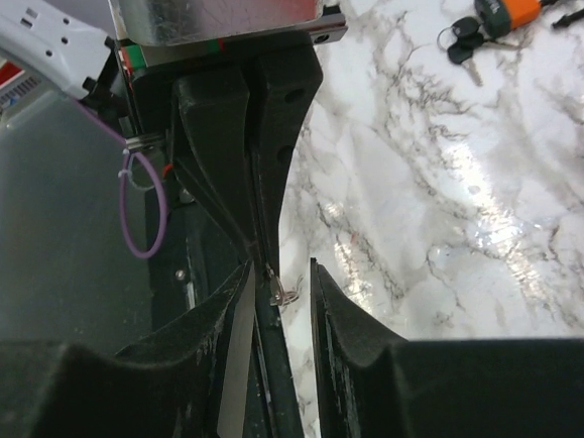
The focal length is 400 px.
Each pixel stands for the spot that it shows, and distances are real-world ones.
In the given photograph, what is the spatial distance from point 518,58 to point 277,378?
0.364 m

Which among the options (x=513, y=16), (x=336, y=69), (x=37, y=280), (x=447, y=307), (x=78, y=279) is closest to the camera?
(x=447, y=307)

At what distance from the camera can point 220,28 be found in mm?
86

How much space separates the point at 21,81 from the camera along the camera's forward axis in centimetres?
163.3

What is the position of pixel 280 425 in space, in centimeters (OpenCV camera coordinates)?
(-1.0, 18.3, 34.9)

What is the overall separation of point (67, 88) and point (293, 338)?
0.323 meters

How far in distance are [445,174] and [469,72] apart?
10.5 centimetres

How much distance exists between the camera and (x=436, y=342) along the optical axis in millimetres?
34

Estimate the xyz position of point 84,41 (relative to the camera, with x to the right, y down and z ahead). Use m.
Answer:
(-0.198, -0.169, 0.377)

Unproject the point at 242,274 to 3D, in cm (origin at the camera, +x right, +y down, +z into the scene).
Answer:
(-1.6, 1.8, 13.0)

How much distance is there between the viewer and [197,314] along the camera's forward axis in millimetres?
96

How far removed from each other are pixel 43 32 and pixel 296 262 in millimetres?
312

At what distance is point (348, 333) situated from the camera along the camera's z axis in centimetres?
8.1

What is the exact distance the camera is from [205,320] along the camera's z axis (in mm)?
91

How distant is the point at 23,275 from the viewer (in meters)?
0.605

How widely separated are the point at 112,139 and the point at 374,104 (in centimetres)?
41.0

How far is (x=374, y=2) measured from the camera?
45.0 cm

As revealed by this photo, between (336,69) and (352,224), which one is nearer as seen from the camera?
(352,224)

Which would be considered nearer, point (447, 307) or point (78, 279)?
point (447, 307)

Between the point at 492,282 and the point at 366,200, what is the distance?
0.428 ft

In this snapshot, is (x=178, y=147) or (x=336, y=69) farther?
(x=336, y=69)

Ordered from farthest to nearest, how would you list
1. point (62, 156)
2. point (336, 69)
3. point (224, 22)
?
point (62, 156) → point (336, 69) → point (224, 22)

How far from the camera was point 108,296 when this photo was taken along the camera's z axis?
49.9cm
